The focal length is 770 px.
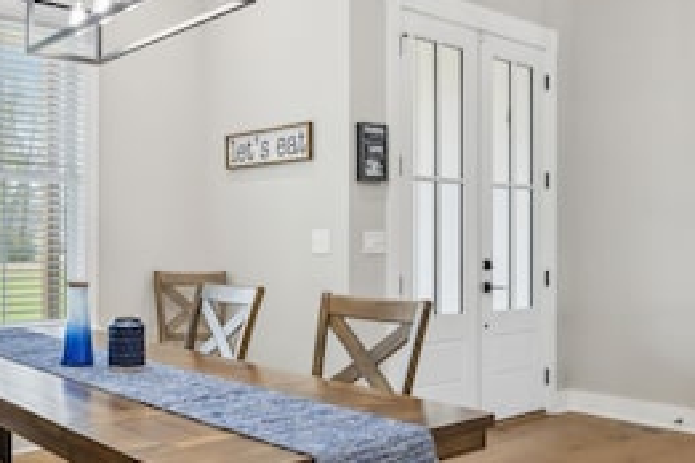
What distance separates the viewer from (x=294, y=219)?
13.7 ft

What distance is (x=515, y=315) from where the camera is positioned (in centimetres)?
507

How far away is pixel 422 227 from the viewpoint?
14.6ft

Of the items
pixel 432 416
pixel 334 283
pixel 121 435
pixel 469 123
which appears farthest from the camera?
pixel 469 123

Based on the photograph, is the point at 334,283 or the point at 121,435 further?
the point at 334,283

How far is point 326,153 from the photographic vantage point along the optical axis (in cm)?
403

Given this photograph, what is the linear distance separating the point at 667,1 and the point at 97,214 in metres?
3.64

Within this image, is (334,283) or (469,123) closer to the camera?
(334,283)

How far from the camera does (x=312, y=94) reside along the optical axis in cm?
410

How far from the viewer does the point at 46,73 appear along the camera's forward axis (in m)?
3.89

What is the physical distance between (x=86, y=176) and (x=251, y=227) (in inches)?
38.5

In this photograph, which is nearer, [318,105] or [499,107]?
[318,105]

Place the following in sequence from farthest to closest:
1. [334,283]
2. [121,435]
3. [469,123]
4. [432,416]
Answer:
1. [469,123]
2. [334,283]
3. [432,416]
4. [121,435]

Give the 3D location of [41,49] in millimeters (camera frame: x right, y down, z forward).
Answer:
(-1108, -662, 2612)

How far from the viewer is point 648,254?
17.0 feet

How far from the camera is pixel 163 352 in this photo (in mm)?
2608

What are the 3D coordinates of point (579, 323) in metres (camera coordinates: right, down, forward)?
(1.44, 0.61, 5.46)

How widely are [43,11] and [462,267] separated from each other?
276 cm

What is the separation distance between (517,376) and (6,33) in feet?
12.0

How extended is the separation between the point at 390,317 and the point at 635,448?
2550 millimetres

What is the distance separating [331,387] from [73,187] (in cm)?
247

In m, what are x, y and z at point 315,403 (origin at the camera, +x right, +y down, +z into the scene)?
(-0.09, 0.43, 1.93)

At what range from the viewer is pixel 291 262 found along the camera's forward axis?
13.7ft
